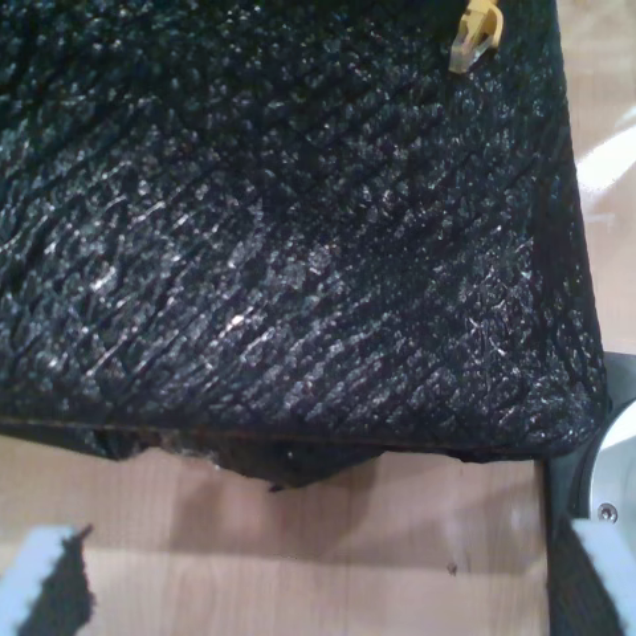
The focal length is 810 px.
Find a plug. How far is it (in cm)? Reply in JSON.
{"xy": [475, 37], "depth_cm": 29.4}
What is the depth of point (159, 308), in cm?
23.4
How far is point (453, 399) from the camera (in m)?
0.24
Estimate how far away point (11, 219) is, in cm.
23.4
